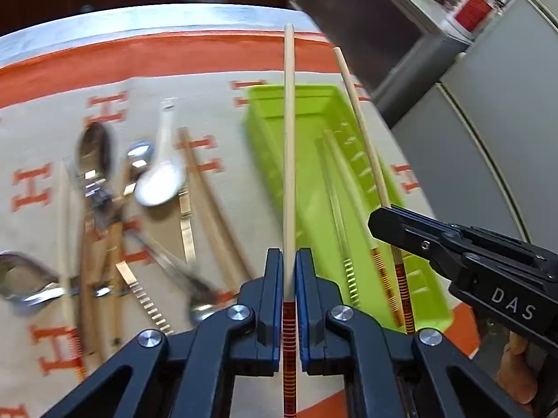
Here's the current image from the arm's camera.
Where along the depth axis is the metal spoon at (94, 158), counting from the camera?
Looks like 8.4 inches.
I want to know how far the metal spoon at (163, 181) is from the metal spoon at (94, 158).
They're about 2.8 inches apart.
